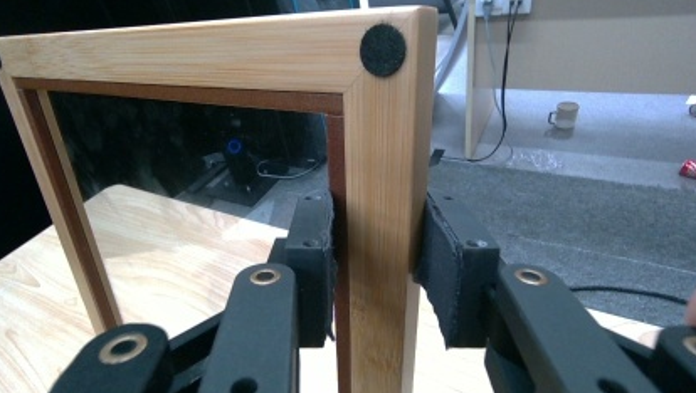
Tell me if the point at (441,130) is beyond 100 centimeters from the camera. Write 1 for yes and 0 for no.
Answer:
1
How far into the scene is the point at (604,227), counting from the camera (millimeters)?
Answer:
1208
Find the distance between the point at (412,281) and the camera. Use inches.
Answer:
4
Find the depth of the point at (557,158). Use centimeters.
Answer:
152
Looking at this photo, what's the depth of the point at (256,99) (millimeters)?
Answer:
95
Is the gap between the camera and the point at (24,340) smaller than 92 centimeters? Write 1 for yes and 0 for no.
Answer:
1
